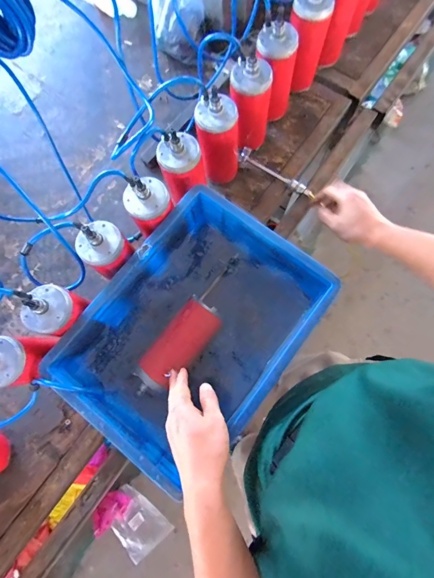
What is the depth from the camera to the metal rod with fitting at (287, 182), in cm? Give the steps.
Edges: (239, 153), (313, 193)
True span across the view ~ 18.3 cm
Span in pixels = sqrt((313 - 239)**2 + (193 - 153)**2) = 84 px
Focal length ~ 310 px
Depth = focal length * true span / span in pixels = 310 * 18.3 / 84 = 67.5 cm
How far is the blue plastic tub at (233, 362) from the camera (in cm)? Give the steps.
Edges: (281, 236), (104, 437)
True span across the view ~ 46.3 cm
Span in pixels = sqrt((281 - 104)**2 + (437 - 236)**2) = 268 px
Depth = focal length * true span / span in pixels = 310 * 46.3 / 268 = 53.6 cm
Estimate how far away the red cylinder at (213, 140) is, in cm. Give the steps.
Edges: (213, 86), (226, 183)
True span across the view ~ 19.1 cm
Span in pixels = sqrt((226 - 213)**2 + (183 - 86)**2) = 98 px
Depth = focal length * true span / span in pixels = 310 * 19.1 / 98 = 60.4 cm
